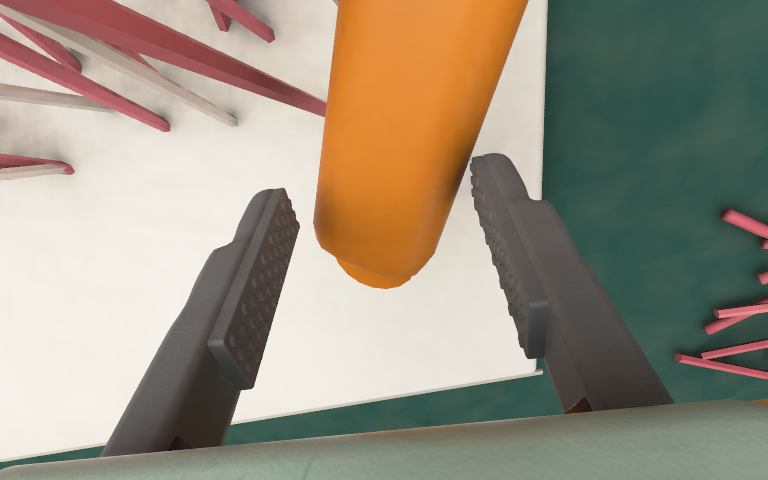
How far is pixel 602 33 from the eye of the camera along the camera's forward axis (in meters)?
0.252

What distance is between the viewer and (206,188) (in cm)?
27.7

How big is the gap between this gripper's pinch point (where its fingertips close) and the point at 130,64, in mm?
109

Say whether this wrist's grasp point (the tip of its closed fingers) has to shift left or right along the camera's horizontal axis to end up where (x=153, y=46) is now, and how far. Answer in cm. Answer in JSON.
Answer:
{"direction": "left", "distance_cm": 4.8}

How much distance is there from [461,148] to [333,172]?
0.038 m

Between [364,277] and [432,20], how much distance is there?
0.348ft

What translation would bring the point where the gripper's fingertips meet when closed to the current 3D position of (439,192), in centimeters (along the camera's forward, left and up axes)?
(-1.5, -1.7, -0.5)

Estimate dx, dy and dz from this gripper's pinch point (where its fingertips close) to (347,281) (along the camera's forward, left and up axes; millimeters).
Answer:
(199, 29, -52)

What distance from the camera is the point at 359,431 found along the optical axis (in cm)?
50.7

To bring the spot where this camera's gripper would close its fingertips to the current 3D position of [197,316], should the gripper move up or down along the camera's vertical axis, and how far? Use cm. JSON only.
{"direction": "down", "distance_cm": 3.4}

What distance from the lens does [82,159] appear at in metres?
0.261

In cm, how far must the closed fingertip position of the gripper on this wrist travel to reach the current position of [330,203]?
1.8

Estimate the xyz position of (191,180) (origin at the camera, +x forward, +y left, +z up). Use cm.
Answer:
(27.3, 12.8, 4.0)

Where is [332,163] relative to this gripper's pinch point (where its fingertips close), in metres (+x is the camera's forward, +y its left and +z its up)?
(-0.013, 0.014, 0.004)

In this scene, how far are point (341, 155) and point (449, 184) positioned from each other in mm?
32

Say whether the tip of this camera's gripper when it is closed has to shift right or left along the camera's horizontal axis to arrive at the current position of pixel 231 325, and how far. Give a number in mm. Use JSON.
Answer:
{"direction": "left", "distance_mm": 29}

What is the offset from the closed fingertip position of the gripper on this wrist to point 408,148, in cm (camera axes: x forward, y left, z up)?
(-2.5, -0.8, 0.5)

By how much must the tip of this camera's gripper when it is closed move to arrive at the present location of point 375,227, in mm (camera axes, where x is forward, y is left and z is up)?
(-6, 2, -15)

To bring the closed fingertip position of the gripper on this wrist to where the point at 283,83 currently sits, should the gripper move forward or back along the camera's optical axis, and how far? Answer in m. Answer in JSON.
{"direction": "forward", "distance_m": 0.021}

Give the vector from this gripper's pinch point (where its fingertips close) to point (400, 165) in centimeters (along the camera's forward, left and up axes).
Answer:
(-2.1, -0.6, 0.2)
